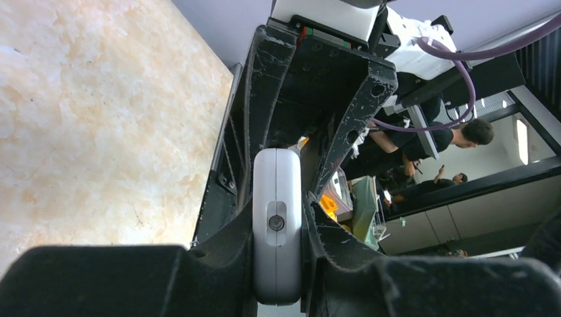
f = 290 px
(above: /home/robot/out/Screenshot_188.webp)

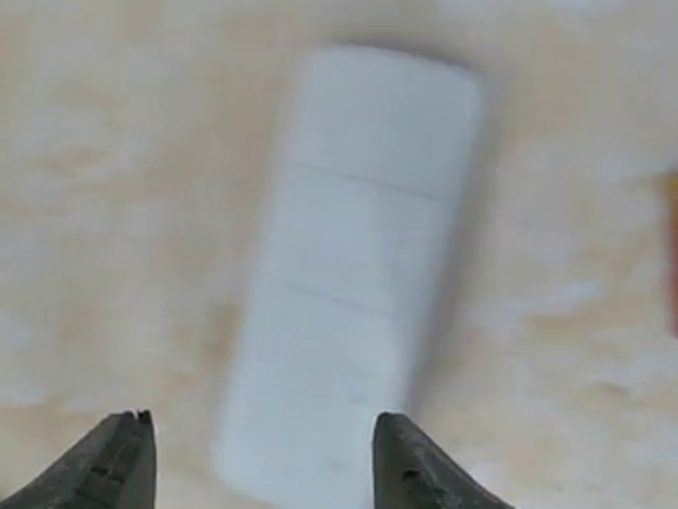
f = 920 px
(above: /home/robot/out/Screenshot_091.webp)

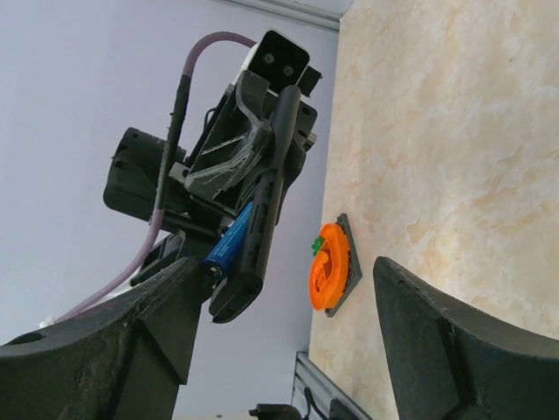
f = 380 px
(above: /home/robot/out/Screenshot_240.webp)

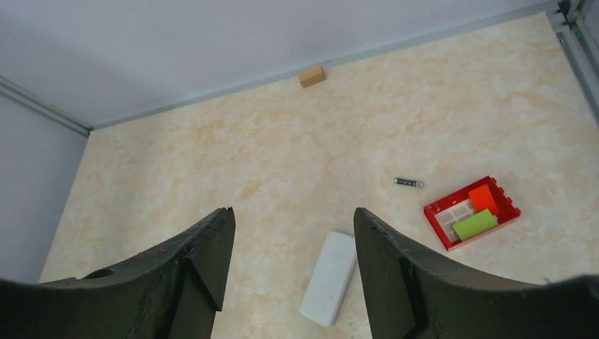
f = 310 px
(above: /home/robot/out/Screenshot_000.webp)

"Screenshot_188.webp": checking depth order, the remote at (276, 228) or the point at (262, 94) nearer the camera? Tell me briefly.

The remote at (276, 228), by the look of it.

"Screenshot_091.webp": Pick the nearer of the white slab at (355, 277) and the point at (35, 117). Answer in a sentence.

The white slab at (355, 277) is closest.

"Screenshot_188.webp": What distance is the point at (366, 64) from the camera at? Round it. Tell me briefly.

Depth: 7 inches.

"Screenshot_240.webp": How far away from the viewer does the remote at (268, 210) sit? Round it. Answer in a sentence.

I'd estimate 6 inches.

